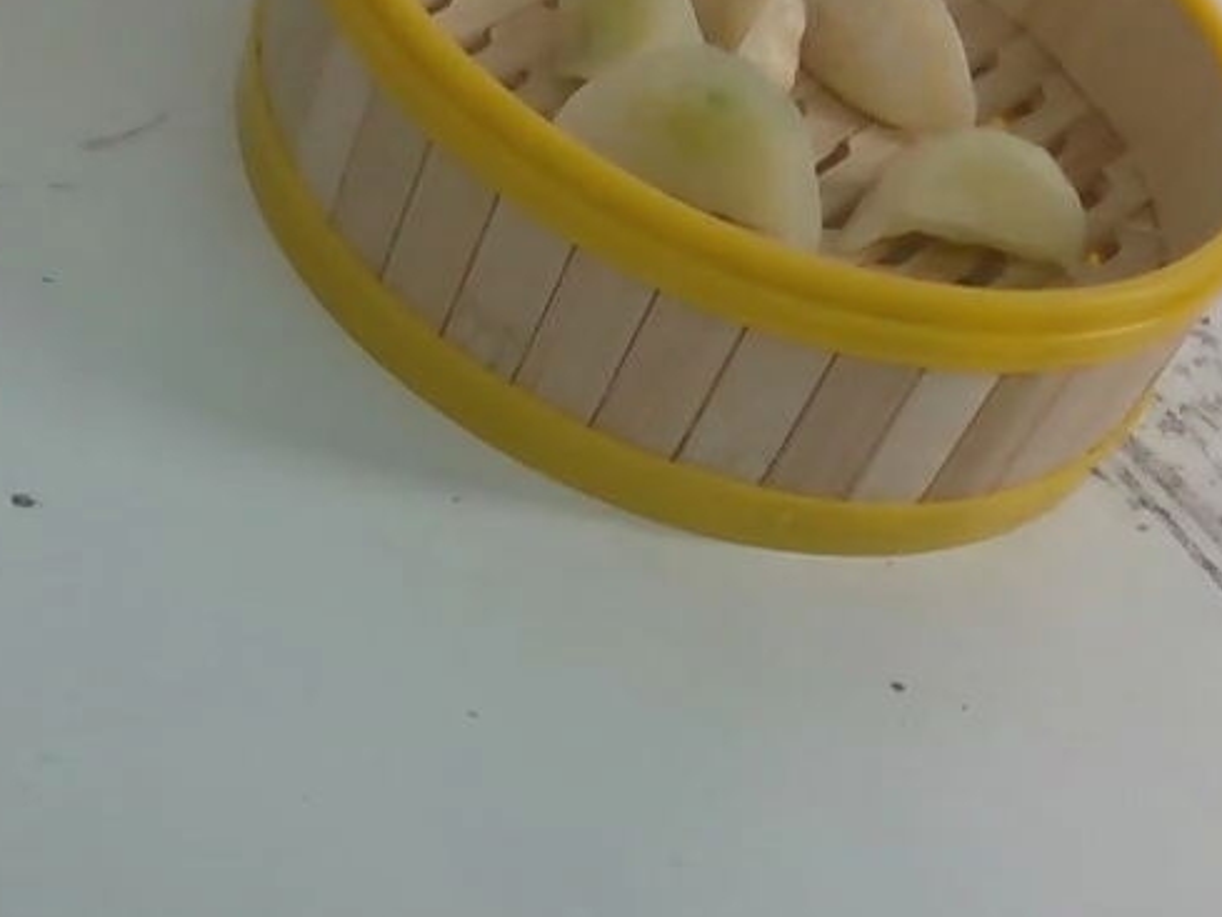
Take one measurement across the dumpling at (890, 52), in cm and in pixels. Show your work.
Real size ≈ 3.2 cm
Endpoints: (832, 92), (948, 14)
Apparent size = √((948 − 832)² + (92 − 14)²) = 140 px
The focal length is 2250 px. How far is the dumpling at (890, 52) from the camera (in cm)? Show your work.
Distance = focal length × real size / apparent size = 2250 × 3.2 / 140 = 51.4 cm
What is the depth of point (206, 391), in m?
0.443
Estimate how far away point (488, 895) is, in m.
0.383
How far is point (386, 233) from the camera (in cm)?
44.2
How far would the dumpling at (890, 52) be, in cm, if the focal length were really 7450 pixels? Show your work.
Distance = focal length × real size / apparent size = 7450 × 3.2 / 140 = 170.3 cm
